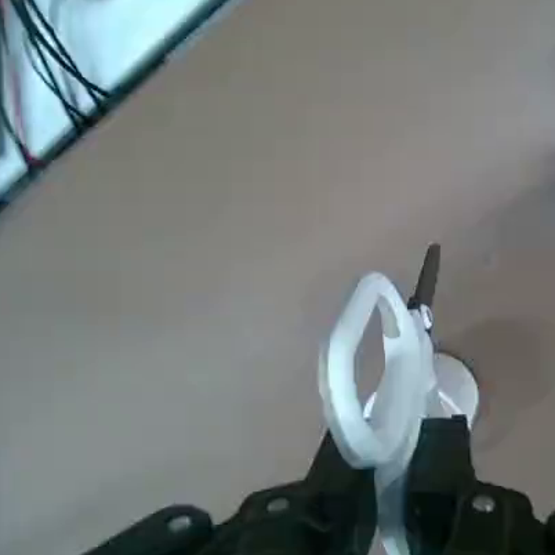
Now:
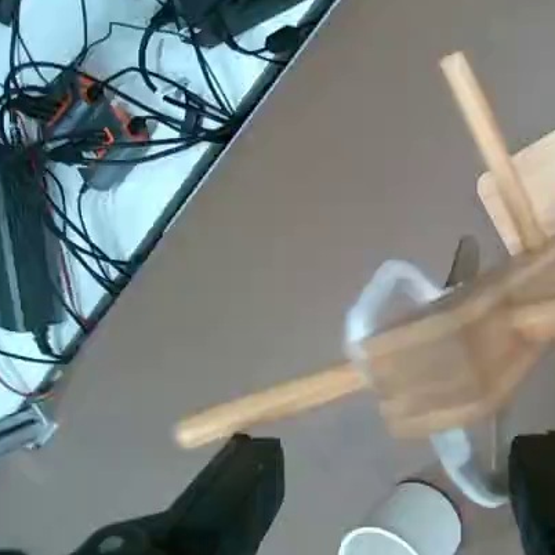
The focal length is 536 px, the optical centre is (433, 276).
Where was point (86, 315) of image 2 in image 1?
[34, 152]
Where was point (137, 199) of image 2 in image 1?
[135, 13]
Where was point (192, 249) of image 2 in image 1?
[204, 79]
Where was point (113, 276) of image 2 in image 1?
[83, 106]
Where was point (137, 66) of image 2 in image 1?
out of view
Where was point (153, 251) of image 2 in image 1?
[145, 82]
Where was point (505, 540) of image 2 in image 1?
[519, 411]
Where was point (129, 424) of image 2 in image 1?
[80, 283]
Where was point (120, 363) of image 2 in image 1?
[81, 210]
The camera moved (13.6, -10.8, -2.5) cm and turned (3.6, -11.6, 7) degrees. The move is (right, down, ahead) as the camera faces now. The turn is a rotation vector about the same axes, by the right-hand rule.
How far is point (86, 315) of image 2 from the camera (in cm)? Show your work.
In image 1: (34, 152)
Lens distortion: small
With the camera's turn undone = (34, 152) rotated by (-3.6, 11.6, -7) degrees = (177, 236)
Parallax in x = 177 - 86 = 91 px
Pixels from centre = 177 - 433 = -256 px
Depth = (focal length * move right - pixels from centre * move ahead) / parallax = (536 * 13.6 - (-256) * (-2.5)) / 91 = (7289.6 - 640) / 91 = 6649.6 / 91 = 73.1 cm
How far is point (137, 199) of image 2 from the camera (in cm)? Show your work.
In image 1: (135, 13)
Lens distortion: small
With the camera's turn undone = (135, 13) rotated by (-3.6, 11.6, -7) degrees = (246, 102)
Parallax in x = 246 - 137 = 109 px
Pixels from centre = 246 - 433 = -187 px
Depth = (focal length * move right - pixels from centre * move ahead) / parallax = (536 * 13.6 - (-187) * (-2.5)) / 109 = (7289.6 - 467.5) / 109 = 6822.1 / 109 = 62.6 cm
